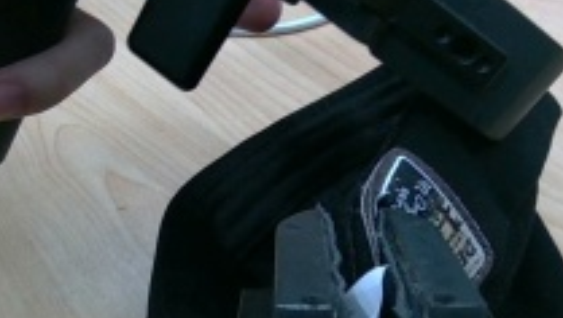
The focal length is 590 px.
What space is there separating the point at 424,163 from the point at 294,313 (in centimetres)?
7.0

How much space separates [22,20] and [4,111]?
0.91 inches

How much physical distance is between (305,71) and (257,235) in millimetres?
141

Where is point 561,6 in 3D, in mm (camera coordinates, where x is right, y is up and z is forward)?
(162, 87, 342)

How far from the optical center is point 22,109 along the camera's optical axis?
0.15 metres

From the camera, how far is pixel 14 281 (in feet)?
0.68

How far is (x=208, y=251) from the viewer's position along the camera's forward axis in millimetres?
182

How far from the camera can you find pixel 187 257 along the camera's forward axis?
18.6cm

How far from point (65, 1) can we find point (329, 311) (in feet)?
0.37

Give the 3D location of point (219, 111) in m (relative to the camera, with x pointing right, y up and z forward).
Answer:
(-0.029, 0.021, 0.278)

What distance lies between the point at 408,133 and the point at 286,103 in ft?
0.47

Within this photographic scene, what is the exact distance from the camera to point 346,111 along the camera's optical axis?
183 millimetres

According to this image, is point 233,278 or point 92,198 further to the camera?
point 92,198

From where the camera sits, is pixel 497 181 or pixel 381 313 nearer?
pixel 381 313

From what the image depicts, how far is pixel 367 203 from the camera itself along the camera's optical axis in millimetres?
126

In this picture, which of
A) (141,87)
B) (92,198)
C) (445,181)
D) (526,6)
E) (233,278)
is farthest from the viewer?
(526,6)

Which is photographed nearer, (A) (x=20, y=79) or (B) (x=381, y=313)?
(B) (x=381, y=313)

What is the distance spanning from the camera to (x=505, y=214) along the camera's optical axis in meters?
0.14

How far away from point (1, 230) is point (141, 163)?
61mm

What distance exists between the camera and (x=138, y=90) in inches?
11.55

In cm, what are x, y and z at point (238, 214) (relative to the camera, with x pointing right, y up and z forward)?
(-1.3, -1.7, 18.2)

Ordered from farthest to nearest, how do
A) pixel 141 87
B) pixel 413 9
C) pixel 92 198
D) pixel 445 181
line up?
pixel 141 87 > pixel 92 198 > pixel 445 181 > pixel 413 9

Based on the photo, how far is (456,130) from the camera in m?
0.14
